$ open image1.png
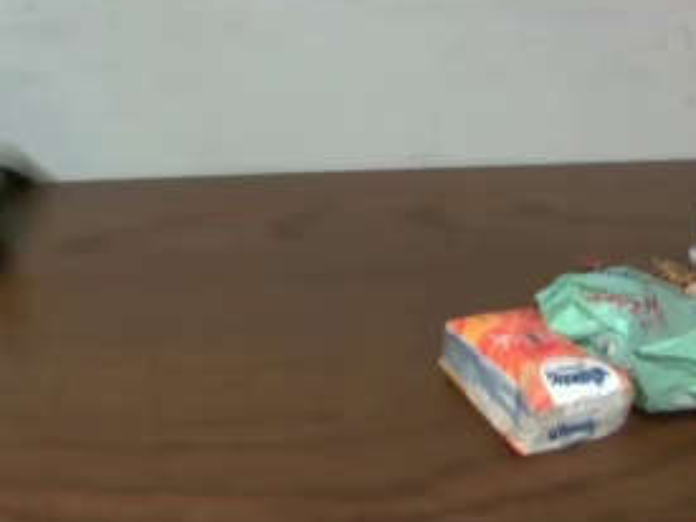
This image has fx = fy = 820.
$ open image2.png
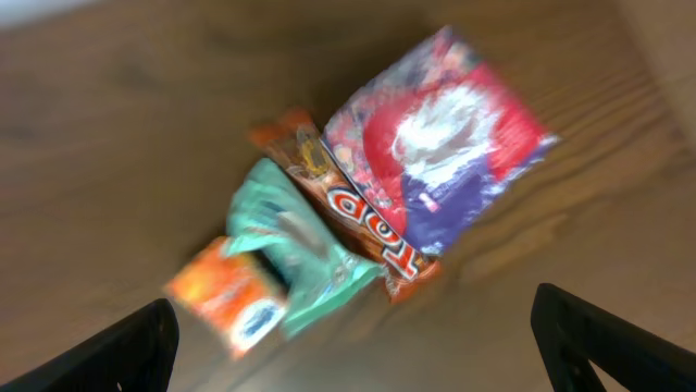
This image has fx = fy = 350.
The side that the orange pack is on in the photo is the left.
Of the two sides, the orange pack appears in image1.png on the right.
